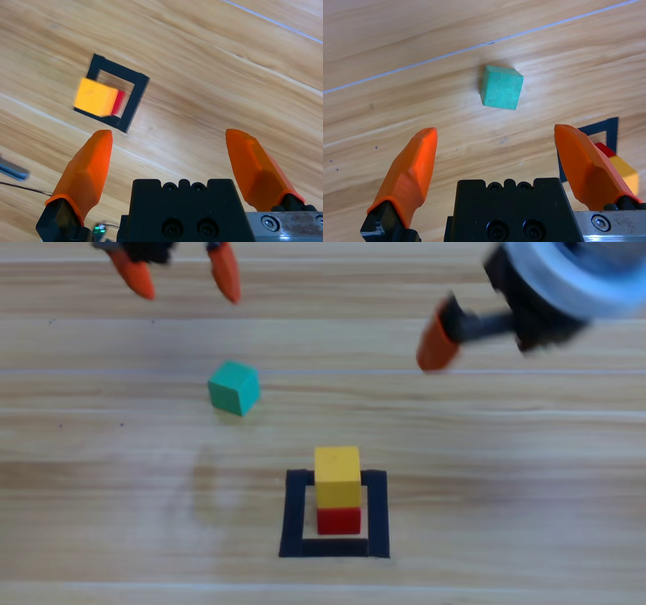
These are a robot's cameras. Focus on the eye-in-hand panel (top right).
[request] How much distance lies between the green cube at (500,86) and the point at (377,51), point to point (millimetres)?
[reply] around 150 mm
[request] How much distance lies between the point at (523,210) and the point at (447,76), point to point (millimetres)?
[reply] around 211 mm
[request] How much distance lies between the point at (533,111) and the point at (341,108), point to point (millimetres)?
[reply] around 256 mm
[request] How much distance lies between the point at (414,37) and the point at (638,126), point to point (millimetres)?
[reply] around 353 mm
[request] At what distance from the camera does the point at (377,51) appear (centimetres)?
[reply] around 22.9 cm
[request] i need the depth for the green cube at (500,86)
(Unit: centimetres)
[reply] around 22.0 cm
